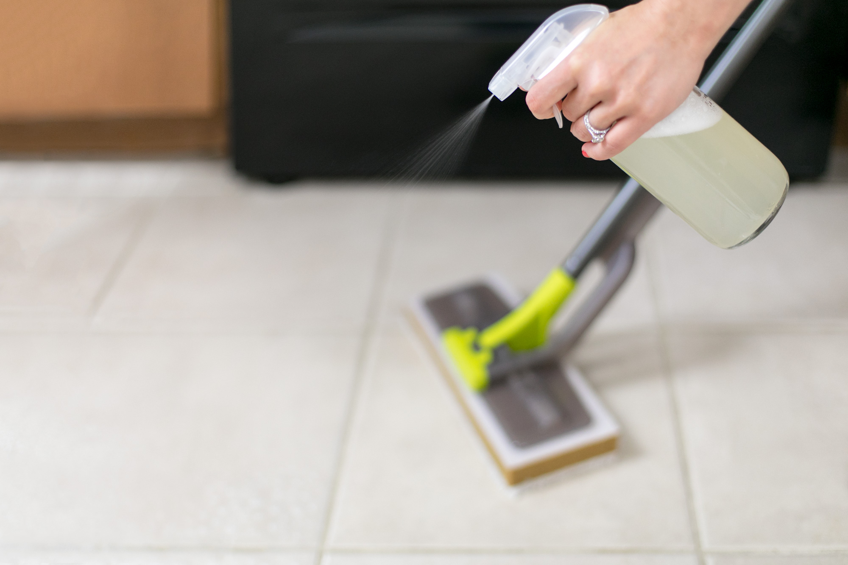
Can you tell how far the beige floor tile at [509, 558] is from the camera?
around 90.5 centimetres
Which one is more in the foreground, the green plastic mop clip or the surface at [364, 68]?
the green plastic mop clip
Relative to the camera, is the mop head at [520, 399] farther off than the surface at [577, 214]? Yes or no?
no
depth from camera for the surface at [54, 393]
around 107.2 centimetres
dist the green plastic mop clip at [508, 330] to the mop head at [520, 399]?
around 6.6 centimetres
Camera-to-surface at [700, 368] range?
around 108.0 centimetres
